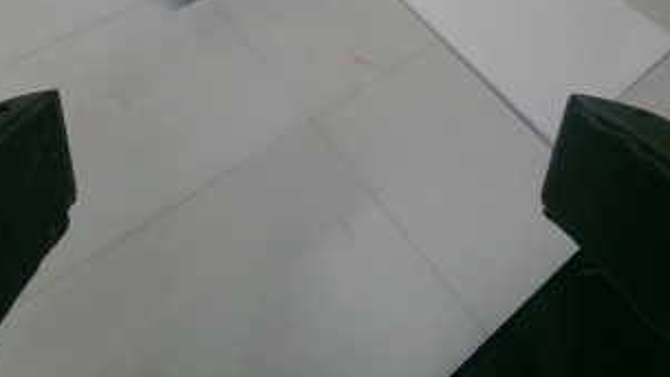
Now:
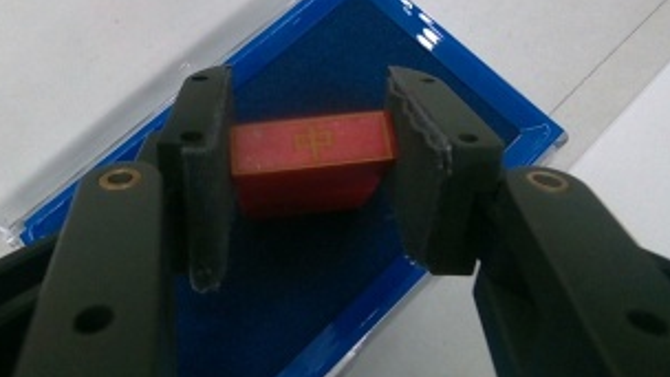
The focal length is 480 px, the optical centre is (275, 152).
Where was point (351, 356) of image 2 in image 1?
out of view
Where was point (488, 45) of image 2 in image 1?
out of view
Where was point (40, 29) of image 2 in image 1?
out of view
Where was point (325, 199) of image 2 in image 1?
out of view
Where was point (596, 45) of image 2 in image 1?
out of view
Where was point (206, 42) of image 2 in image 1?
out of view
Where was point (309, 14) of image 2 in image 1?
out of view
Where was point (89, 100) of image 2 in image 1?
out of view
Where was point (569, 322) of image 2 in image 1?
on the gripper
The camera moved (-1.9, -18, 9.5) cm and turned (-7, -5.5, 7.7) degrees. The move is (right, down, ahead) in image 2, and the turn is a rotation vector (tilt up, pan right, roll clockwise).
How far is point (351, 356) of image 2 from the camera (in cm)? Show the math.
In image 1: out of view, so can't triangulate
Depth by eye ≈ 13.0 cm
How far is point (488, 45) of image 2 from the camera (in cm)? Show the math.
In image 1: out of view, so can't triangulate
Depth by eye ≈ 16.2 cm
